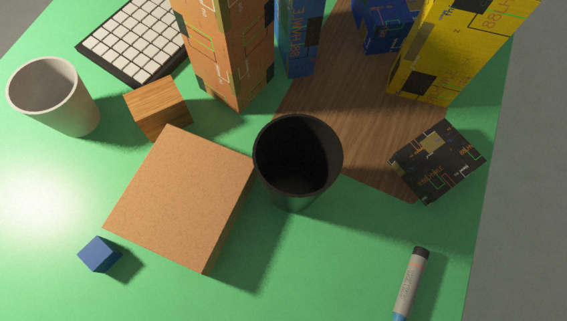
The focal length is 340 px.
The spot at pixel (544, 24) is it farther from camera than the cup at (297, 160)? True or false? Answer: true
Say the depth of the block at (158, 107). In cm, please. Roughly is fine. Answer: 39
Which has the larger distance to the camera, the spot at pixel (247, 146) or the cube at (99, 255)? Answer: spot at pixel (247, 146)
Tell me how far into the scene the spot at pixel (407, 210) sits, measured from the camera. In cm, please. Roughly is fine. Answer: 41
Give the depth of the spot at pixel (79, 184) relative to the camera. In cm, please. Roughly is fine. Answer: 41
Am I right that the spot at pixel (184, 145) is closer to the camera than the spot at pixel (120, 26), or not? True or false? Answer: true
Estimate the camera's range to the spot at pixel (44, 316). In cm, please. Roughly is fine. Answer: 36
